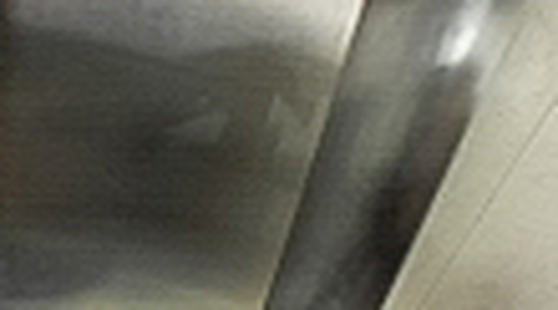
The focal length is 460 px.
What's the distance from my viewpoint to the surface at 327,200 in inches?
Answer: About 8.1 inches
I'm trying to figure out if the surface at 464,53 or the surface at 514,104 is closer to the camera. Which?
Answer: The surface at 464,53
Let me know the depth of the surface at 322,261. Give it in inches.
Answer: About 8.7 inches
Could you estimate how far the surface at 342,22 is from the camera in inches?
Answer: About 6.7 inches
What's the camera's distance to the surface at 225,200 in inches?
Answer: About 7.7 inches
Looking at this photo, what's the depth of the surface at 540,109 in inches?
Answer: About 29.2 inches
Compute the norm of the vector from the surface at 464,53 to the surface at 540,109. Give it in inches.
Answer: About 24.6 inches
